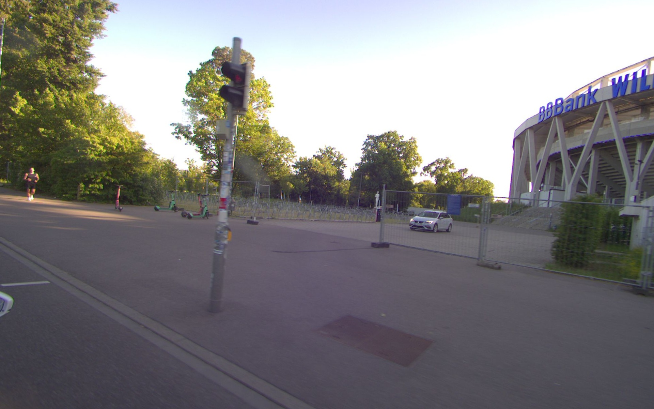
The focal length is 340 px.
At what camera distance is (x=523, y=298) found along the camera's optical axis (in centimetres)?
663

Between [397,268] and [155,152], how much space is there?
2157cm

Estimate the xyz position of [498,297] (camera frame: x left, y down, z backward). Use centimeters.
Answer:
(-330, 157, -652)

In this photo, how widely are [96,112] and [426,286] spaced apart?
24454mm

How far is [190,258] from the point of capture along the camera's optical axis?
770 centimetres

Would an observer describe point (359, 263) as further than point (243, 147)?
No

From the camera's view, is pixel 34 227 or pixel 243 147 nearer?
pixel 34 227

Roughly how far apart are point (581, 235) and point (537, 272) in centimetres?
245

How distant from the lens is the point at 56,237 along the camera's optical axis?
347 inches

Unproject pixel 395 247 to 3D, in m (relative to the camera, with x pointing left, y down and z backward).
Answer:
(-2.50, 1.23, -12.60)

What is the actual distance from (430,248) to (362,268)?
19.2ft

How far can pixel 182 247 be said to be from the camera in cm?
893

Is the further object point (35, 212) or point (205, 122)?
point (205, 122)

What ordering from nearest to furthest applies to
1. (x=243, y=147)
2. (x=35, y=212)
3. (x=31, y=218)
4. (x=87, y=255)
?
(x=87, y=255), (x=31, y=218), (x=35, y=212), (x=243, y=147)

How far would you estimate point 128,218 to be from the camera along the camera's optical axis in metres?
14.6

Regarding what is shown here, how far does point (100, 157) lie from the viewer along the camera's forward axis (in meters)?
20.2

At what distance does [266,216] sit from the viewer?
2335 centimetres

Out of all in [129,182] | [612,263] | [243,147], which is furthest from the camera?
[243,147]

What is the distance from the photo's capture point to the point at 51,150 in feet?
76.5

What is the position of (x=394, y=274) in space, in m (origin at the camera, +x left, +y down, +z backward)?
(-1.53, 1.37, -7.80)

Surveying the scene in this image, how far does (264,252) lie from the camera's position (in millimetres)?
9281

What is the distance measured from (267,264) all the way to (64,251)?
4341 mm

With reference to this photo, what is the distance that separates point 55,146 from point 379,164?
56528mm
